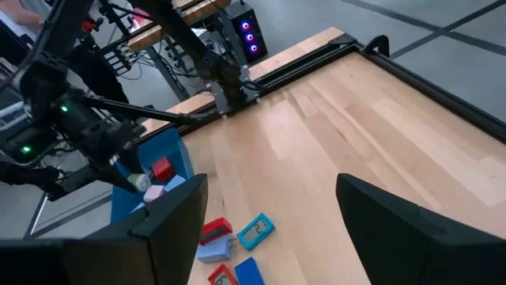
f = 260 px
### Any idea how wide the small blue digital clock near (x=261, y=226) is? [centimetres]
3.8 centimetres.

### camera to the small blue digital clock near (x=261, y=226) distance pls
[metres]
0.461 metres.

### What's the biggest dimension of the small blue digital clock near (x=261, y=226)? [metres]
0.064 metres.

